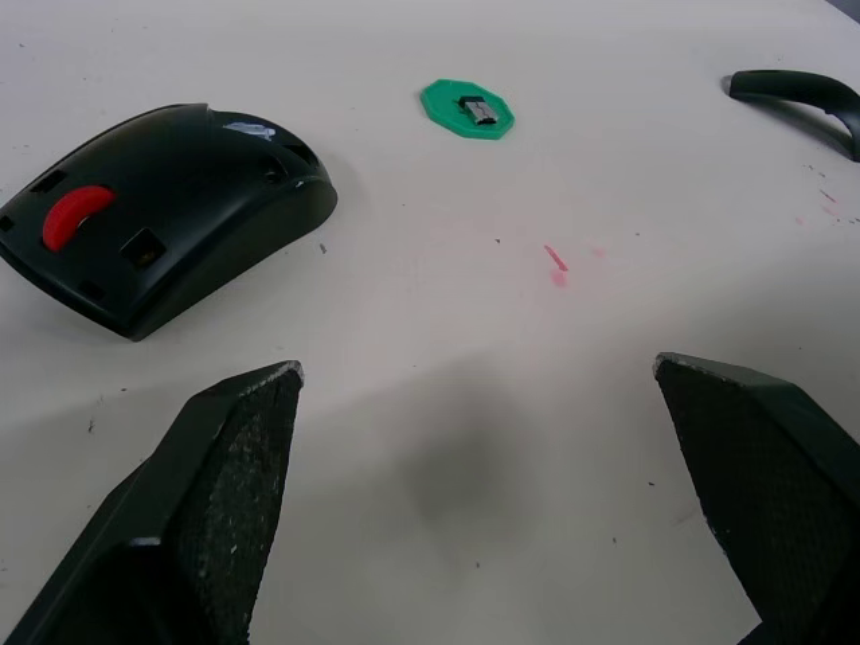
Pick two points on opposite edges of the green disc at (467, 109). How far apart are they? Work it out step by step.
Actual size ≈ 4.4 cm
Edges: (427, 88), (507, 130)
Apparent size = √((507 − 427)² + (130 − 88)²) = 90 px
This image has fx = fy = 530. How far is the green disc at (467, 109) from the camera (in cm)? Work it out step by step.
Distance = focal length × actual size ÷ apparent size = 530 × 4.4 ÷ 90 = 25.9 cm
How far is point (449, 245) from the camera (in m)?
0.192
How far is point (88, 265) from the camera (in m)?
0.132
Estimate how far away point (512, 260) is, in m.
0.197
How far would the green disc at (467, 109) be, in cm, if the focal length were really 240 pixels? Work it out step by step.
Distance = focal length × actual size ÷ apparent size = 240 × 4.4 ÷ 90 = 11.7 cm
